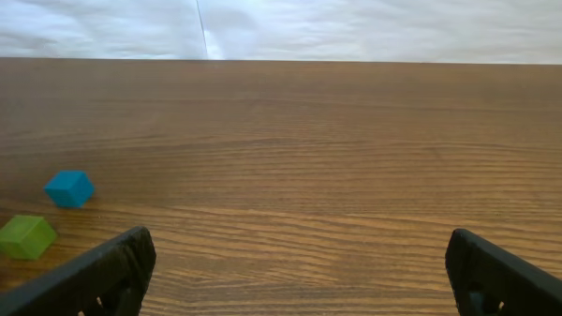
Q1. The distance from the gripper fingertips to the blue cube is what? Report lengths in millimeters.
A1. 301 millimetres

